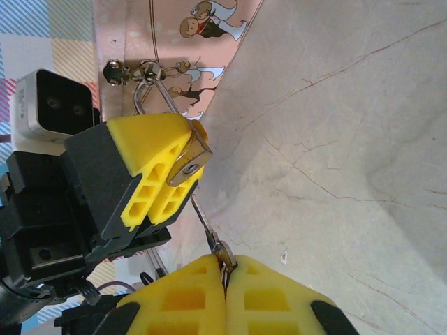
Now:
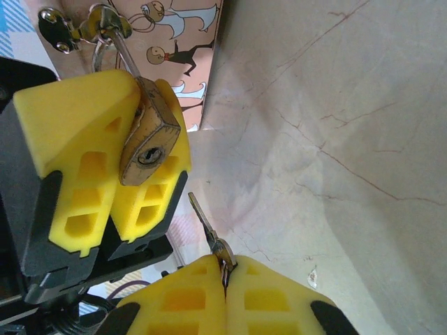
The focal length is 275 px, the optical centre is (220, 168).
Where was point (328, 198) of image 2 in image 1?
[297, 199]
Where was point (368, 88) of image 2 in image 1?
[323, 129]
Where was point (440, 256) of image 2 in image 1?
[357, 230]
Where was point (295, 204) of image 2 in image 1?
[274, 203]
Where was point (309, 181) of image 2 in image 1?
[284, 187]
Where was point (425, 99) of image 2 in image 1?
[352, 140]
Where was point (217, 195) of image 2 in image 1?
[206, 198]
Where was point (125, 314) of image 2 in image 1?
on the gripper
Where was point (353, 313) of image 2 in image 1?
[310, 276]
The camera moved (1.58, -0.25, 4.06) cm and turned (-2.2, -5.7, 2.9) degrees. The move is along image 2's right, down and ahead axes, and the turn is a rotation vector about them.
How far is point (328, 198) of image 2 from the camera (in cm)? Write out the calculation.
In image 1: (297, 199)
Lens distortion: small
With the camera's turn undone = (297, 199) rotated by (2.2, 5.7, -2.9) degrees = (328, 184)
Shift in y = 184 - 198 = -14 px
Pixels from centre = 184 - 168 = 16 px
Depth = (focal length * move down - pixels from centre * move ahead) / shift = (275 * (-0.25) - 16 * 4.06) / (-14) = (-68.75 - 64.96) / (-14) = -133.71 / (-14) = 9.6 cm
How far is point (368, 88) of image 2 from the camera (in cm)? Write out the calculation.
In image 1: (323, 129)
Lens distortion: small
With the camera's turn undone = (323, 129) rotated by (2.2, 5.7, -2.9) degrees = (354, 110)
Shift in y = 110 - 88 = 22 px
Pixels from centre = 110 - 168 = -58 px
Depth = (focal length * move down - pixels from centre * move ahead) / shift = (275 * (-0.25) - (-58) * 4.06) / 22 = (-68.75 - (-235.48)) / 22 = 166.73 / 22 = 7.6 cm
